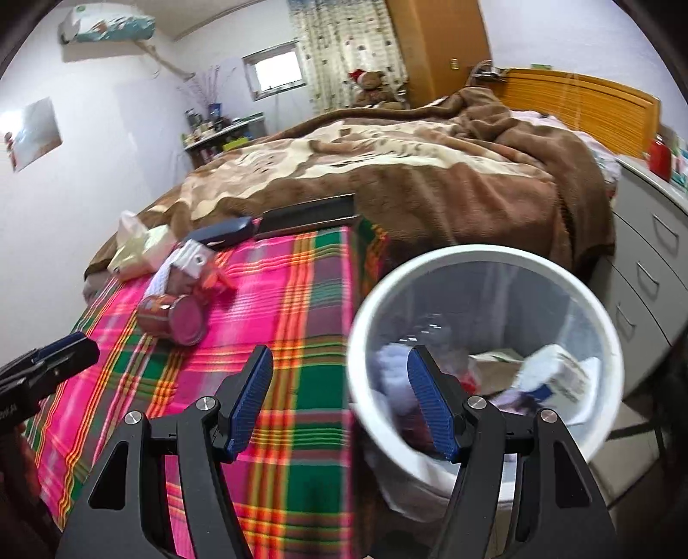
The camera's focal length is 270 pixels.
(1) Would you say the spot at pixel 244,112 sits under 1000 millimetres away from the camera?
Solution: no
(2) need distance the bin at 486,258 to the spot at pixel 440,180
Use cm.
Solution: 36.5 centimetres
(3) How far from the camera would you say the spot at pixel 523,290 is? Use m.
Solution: 0.240 metres
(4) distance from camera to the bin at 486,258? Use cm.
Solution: 24.9 centimetres
